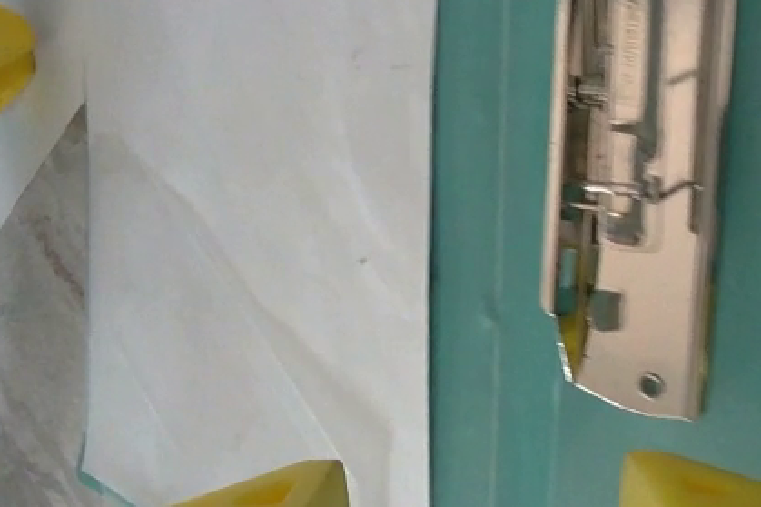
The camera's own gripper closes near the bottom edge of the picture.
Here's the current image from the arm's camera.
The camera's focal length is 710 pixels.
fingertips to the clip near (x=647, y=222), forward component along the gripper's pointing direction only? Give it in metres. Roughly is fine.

Still 0.06 m.

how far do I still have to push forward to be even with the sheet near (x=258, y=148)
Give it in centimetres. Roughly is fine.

15 cm.

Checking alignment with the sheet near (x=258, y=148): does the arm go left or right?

The answer is left.

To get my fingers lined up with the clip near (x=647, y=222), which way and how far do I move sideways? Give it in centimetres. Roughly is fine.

3 cm right.

